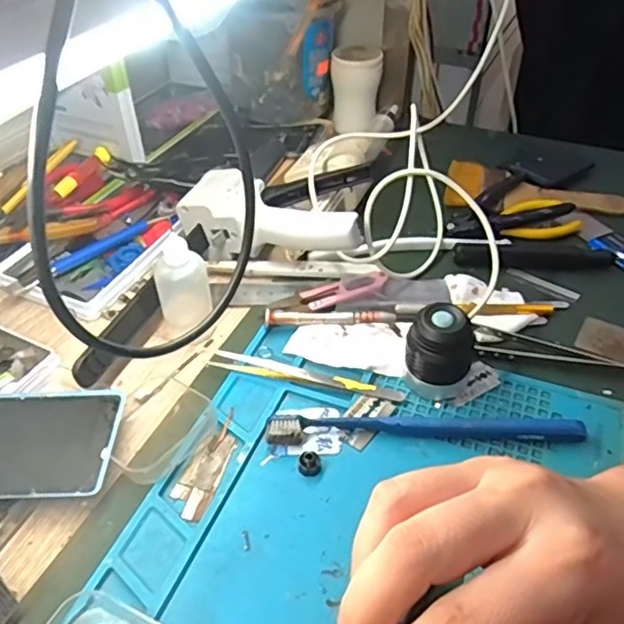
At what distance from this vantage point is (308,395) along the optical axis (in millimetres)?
384

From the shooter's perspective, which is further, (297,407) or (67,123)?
(67,123)

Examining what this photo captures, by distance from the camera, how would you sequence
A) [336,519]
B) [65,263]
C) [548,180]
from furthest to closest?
[548,180]
[65,263]
[336,519]

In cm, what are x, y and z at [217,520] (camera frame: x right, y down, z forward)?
(-5.1, 11.2, 32.3)

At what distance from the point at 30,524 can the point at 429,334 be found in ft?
0.810

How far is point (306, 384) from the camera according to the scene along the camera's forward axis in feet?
1.267

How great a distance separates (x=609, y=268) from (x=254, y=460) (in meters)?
0.320

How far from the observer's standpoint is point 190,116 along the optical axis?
0.654 metres

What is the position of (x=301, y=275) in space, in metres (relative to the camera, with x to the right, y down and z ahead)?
(-0.008, -0.029, 0.474)

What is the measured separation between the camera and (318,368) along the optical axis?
40.0 centimetres

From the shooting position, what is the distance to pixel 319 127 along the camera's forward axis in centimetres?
60.9

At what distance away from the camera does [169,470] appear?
335mm

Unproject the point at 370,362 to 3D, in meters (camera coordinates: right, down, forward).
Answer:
(0.039, 0.033, 0.397)

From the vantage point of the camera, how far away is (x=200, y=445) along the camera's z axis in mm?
357

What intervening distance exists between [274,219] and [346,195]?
0.099 m

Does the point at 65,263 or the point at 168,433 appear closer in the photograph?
the point at 168,433

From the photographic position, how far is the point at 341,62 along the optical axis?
610 millimetres

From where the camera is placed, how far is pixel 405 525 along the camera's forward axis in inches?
7.59

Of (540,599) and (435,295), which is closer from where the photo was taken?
(540,599)

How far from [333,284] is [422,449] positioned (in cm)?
15.3

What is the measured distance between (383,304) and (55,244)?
0.915 feet

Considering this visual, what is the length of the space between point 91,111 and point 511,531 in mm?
528

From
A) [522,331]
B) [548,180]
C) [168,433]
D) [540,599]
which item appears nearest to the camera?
[540,599]
